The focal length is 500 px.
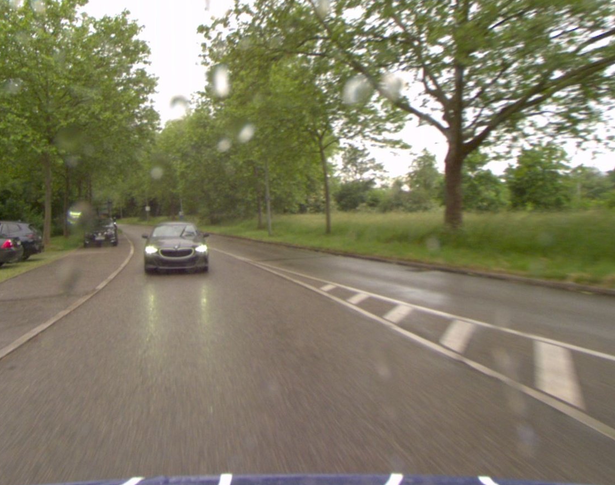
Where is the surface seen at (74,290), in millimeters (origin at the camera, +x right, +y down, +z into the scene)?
(-5607, 1165, 11368)

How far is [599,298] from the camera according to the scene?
959 cm

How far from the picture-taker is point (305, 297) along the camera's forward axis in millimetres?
10591

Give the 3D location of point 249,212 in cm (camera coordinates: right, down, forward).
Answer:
(-667, -325, 5463)

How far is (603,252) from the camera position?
1246cm

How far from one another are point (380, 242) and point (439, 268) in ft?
22.3

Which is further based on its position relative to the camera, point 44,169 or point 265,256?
point 44,169

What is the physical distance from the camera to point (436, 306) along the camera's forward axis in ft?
30.7

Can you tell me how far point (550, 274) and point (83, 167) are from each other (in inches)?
1336

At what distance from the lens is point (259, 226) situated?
38.6 metres

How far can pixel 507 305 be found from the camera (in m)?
9.22

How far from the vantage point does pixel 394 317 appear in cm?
837

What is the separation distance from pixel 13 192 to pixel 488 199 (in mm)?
44304

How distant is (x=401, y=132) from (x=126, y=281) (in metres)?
18.3

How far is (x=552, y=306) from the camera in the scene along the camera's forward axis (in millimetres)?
8997

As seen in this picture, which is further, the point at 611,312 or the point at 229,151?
the point at 229,151

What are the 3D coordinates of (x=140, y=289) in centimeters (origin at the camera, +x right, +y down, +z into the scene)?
(-418, 116, 1197)

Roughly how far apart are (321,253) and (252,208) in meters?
29.0

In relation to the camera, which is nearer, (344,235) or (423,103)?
(423,103)

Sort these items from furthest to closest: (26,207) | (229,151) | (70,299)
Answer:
(26,207)
(229,151)
(70,299)

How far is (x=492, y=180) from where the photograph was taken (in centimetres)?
5545

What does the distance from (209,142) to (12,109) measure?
15229 millimetres

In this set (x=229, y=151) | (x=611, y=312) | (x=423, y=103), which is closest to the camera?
(x=611, y=312)
